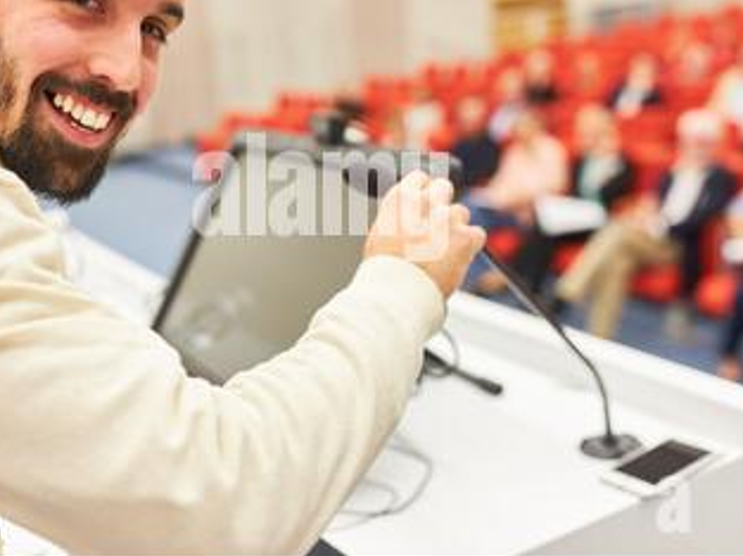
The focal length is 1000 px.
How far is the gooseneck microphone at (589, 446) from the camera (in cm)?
163.0
